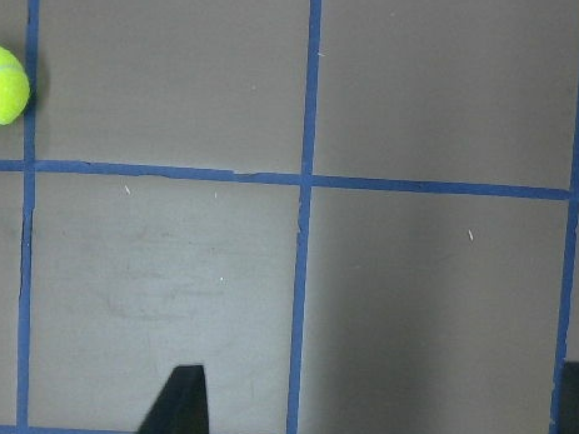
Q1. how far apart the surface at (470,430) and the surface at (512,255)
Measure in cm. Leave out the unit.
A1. 16.4

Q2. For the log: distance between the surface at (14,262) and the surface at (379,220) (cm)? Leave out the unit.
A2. 32.0

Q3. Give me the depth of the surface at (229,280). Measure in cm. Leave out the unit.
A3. 52.1

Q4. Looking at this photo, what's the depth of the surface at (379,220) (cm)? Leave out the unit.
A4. 51.2

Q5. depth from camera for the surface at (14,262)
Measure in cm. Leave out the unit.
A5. 52.9

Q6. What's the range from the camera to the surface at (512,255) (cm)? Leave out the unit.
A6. 50.7

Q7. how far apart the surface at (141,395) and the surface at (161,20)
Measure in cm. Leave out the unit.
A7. 32.8

